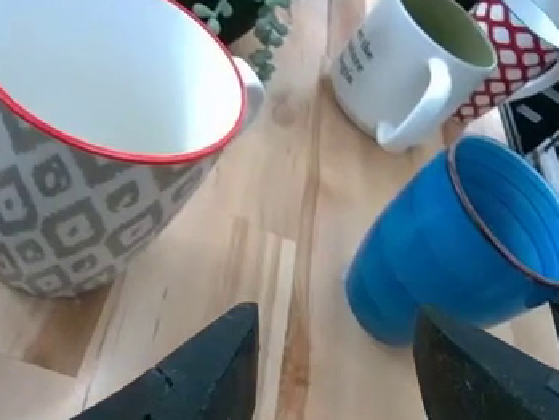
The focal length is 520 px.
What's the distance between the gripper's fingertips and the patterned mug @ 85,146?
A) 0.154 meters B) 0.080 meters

B

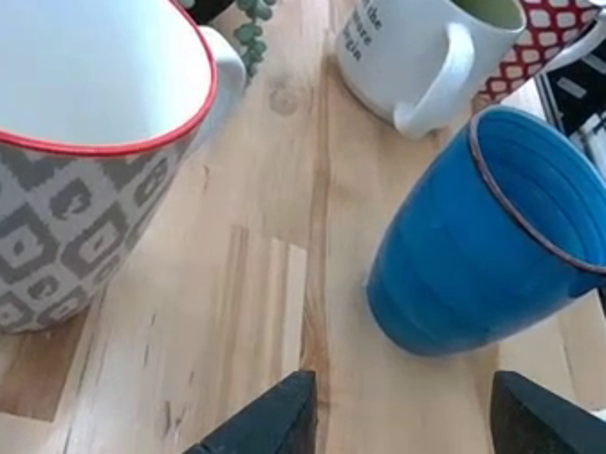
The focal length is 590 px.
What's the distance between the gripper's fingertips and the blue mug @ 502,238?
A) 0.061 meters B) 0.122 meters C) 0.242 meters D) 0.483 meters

B

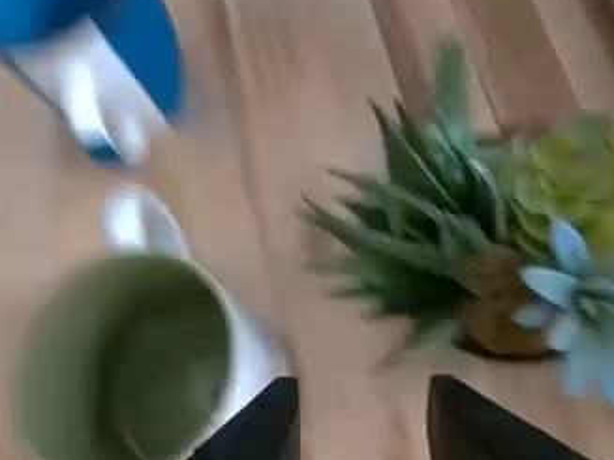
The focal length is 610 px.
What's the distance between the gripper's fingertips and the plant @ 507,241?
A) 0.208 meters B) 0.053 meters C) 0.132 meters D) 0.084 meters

C

